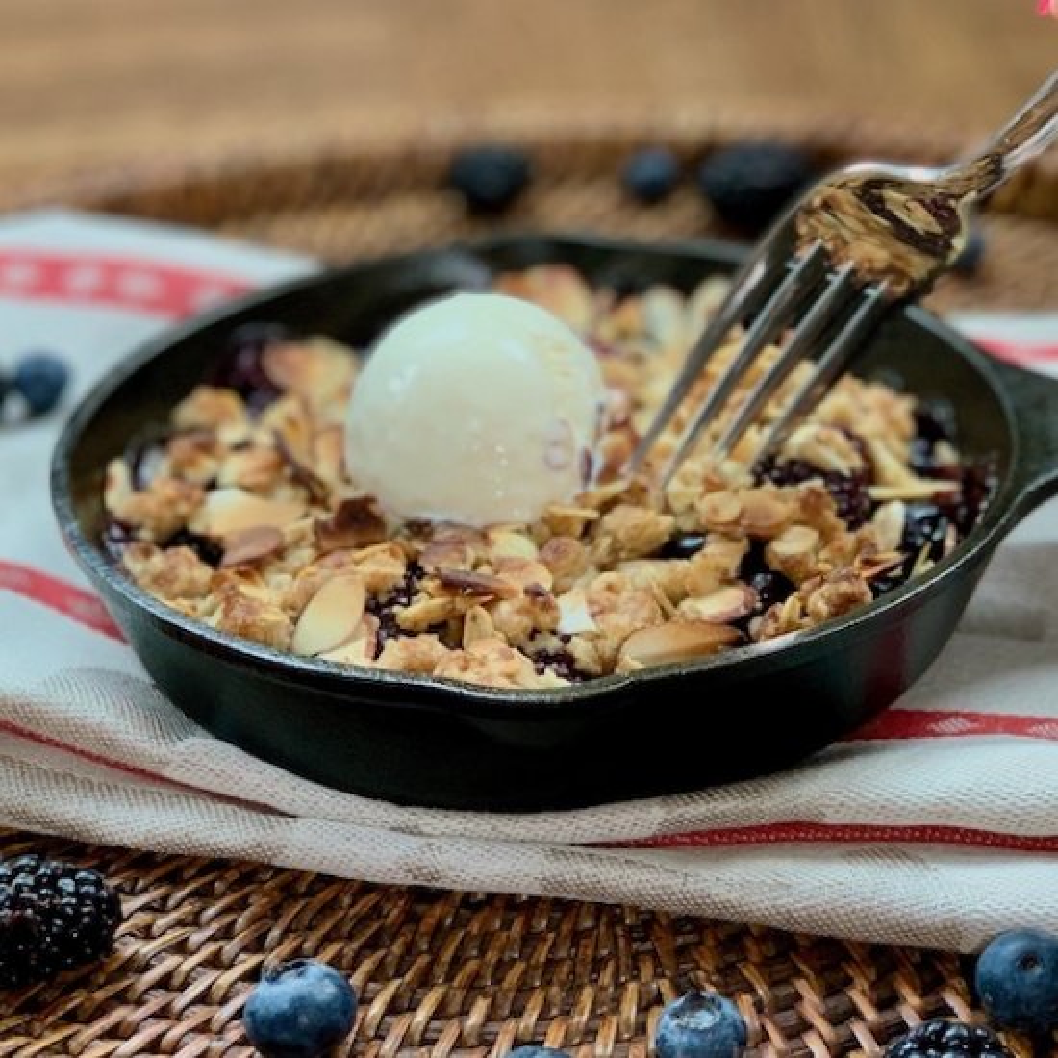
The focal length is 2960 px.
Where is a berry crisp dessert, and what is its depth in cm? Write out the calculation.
Location: (528, 497)
Opposite edges: (104, 497), (989, 489)
Size in the image = sqrt((989 - 104)**2 + (497 - 489)**2) = 885 px
True size ~ 15.4 cm
Distance from the camera = focal length * true size / size in the image = 2960 * 15.4 / 885 = 51.5 cm
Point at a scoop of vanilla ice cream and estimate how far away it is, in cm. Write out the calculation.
Location: (476, 412)
Opposite edges: (347, 445), (601, 379)
Size in the image = sqrt((601 - 347)**2 + (445 - 379)**2) = 262 px
True size ~ 4.6 cm
Distance from the camera = focal length * true size / size in the image = 2960 * 4.6 / 262 = 52.0 cm
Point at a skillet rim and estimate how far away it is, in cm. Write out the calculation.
Location: (474, 693)
Opposite edges: (58, 516), (1012, 508)
Size in the image = sqrt((1012 - 58)**2 + (516 - 508)**2) = 954 px
True size ~ 15.0 cm
Distance from the camera = focal length * true size / size in the image = 2960 * 15.0 / 954 = 46.5 cm
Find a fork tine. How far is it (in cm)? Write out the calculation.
Location: (714, 335)
Opposite edges: (629, 468), (785, 231)
Size in the image = sqrt((785 - 629)**2 + (468 - 231)**2) = 284 px
True size ~ 5.0 cm
Distance from the camera = focal length * true size / size in the image = 2960 * 5.0 / 284 = 52.1 cm
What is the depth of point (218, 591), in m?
0.496
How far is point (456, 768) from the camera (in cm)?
46.4
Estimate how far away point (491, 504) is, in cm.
51.2
